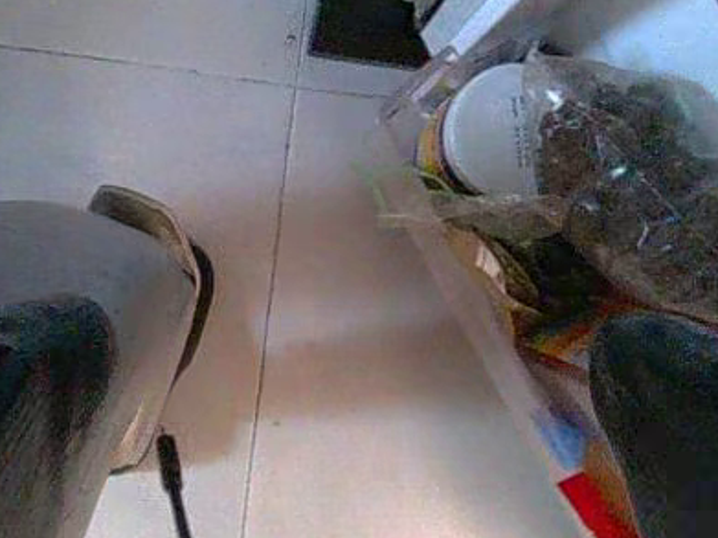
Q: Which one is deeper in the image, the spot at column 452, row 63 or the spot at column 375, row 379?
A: Probably the spot at column 375, row 379.
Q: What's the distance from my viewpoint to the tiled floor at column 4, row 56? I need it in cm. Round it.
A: I'd say 56 centimeters.
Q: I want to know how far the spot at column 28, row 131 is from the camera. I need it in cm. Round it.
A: Maybe 57 centimeters.
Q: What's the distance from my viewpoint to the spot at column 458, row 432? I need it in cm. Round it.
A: It's about 64 centimeters away.
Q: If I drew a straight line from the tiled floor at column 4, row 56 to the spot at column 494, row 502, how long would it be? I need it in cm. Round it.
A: Straight line: 54 centimeters.
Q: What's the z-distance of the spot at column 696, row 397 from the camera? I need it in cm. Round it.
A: That's 8 centimeters.
